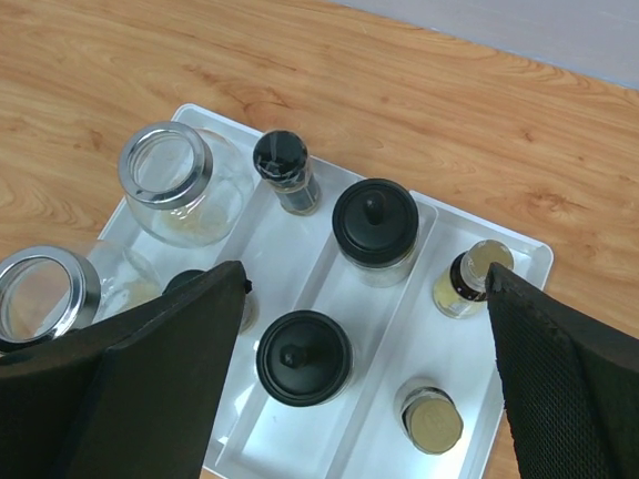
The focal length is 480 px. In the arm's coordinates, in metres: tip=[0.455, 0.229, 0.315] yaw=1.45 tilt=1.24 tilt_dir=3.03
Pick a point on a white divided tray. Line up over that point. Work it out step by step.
White divided tray: pixel (336, 439)
Going straight down, the gripper lands at: (380, 350)
Error right in the image: about -0.036 m
Error up in the image: about -0.071 m
Image right, in the arm's axes = (cos(yaw), sin(yaw)) = (cos(1.45), sin(1.45)) = (0.121, 0.993)
Image up, in the arm's axes = (-sin(yaw), cos(yaw)) = (-0.993, 0.121)
Move = error right * image right + error up * image up = -0.036 * (0.121, 0.993) + (-0.071) * (-0.993, 0.121) = (0.066, -0.044) m
Target = tip + move = (0.455, 0.229) + (0.066, -0.044) = (0.521, 0.185) m
Distance to move = sqrt(0.066^2 + (-0.044)^2) = 0.079 m
Lined up before the move (within 0.02 m)? 0.079 >= 0.02, so no
